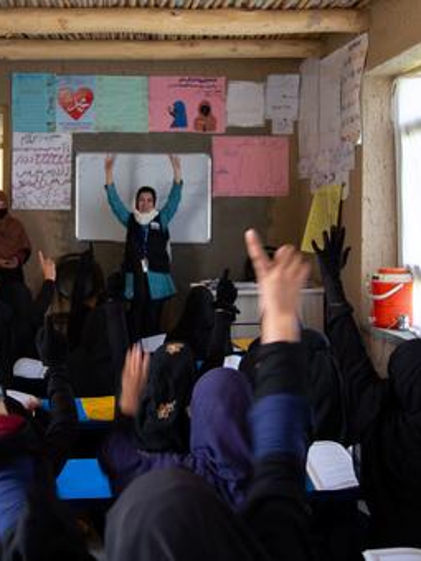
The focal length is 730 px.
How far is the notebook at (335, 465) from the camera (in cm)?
228.9
